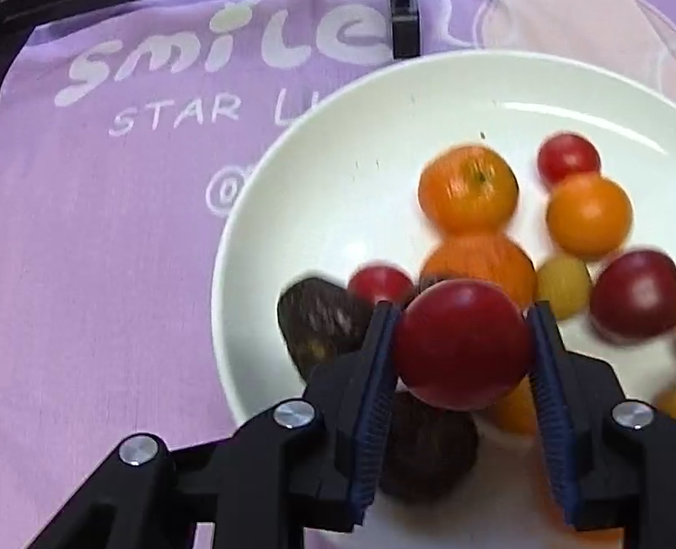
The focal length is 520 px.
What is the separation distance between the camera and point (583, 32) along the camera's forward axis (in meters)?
0.28

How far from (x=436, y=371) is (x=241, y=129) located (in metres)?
0.21

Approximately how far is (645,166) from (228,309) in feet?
0.69

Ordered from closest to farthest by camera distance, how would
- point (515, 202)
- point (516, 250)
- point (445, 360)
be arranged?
point (445, 360), point (516, 250), point (515, 202)

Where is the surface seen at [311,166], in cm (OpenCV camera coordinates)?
(-1.3, -4.9, 23.6)

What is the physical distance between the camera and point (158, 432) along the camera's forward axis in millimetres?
208

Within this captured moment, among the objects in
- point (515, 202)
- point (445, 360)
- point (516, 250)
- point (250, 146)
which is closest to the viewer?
point (445, 360)

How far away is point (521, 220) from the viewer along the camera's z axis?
229 millimetres

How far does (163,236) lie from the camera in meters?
0.25

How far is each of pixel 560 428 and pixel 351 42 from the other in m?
0.28

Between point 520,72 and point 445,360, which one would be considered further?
point 520,72

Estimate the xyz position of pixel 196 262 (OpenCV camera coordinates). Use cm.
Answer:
(-6.8, -0.4, 24.4)

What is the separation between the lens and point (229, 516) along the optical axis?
2.60 inches

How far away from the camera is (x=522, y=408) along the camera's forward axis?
0.17 m

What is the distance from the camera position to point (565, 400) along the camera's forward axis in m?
0.08

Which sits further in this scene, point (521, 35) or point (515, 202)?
point (521, 35)

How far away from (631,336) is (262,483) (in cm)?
16.0

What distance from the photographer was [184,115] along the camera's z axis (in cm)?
28.6

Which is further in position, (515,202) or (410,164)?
(410,164)

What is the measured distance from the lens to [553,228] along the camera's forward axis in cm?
20.1

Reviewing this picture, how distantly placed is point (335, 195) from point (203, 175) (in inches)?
3.02

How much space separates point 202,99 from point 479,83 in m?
0.16

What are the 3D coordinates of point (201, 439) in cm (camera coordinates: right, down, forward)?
(-5.9, 6.9, 20.5)
